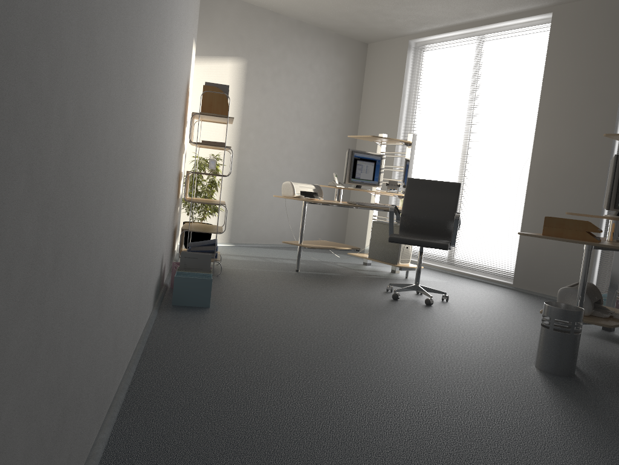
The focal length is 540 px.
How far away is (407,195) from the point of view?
4.90 metres

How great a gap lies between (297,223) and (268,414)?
18.0 ft

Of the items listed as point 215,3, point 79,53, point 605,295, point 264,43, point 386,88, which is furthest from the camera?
point 386,88

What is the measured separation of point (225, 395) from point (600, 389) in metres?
1.94

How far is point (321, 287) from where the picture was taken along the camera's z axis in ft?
15.4

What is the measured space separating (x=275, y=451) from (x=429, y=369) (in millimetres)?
1267

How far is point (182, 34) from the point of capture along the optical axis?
139 inches

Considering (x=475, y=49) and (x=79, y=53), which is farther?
(x=475, y=49)

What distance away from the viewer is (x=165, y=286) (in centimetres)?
396

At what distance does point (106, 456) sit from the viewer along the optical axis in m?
1.62

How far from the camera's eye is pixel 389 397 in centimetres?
234

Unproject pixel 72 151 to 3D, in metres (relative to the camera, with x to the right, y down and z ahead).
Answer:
(-0.47, -0.16, 1.07)

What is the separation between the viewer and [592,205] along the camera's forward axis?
17.0ft

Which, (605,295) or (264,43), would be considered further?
(264,43)

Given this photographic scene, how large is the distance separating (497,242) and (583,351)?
2.67 metres

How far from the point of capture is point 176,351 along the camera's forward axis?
2629 millimetres

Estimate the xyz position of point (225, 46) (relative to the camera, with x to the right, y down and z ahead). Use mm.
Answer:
(-1012, -2232, 6436)

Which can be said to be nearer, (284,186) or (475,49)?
(284,186)

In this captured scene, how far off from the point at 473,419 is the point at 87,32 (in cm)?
197

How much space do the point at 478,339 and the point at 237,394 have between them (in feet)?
6.33

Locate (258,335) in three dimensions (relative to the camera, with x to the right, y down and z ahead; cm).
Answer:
(-29, 59, 305)

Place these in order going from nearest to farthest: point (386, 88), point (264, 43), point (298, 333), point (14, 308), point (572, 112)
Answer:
point (14, 308), point (298, 333), point (572, 112), point (264, 43), point (386, 88)

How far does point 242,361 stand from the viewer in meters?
2.59
